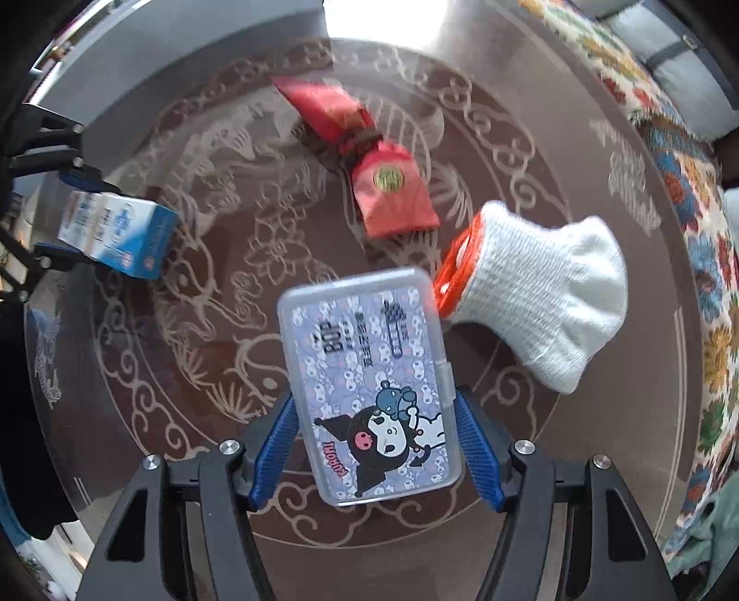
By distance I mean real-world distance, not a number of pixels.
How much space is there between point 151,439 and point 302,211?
17.1 centimetres

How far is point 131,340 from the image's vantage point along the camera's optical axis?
13.1 cm

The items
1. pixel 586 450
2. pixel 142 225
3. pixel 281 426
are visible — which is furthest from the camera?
pixel 586 450

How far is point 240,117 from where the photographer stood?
14.1 cm

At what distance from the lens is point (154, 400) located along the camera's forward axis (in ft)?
0.425

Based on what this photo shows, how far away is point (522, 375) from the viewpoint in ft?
0.442

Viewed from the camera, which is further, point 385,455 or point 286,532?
point 286,532

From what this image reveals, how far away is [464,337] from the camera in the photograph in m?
0.135

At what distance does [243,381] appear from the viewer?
132mm

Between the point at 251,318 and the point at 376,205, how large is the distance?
8.1 cm

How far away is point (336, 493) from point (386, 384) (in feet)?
0.162

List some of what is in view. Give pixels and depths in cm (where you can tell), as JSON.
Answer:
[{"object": "glass-topped brown table", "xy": [577, 153]}, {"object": "orange cuff", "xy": [460, 271], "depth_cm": 10.1}]

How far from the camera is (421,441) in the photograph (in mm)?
99

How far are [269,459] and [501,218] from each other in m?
0.120

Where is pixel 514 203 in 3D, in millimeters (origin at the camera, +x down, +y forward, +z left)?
(-65, 140, -81)

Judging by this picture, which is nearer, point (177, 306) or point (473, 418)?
point (473, 418)

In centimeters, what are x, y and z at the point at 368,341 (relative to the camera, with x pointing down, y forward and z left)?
(0.9, 10.2, 0.2)

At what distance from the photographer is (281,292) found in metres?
0.135
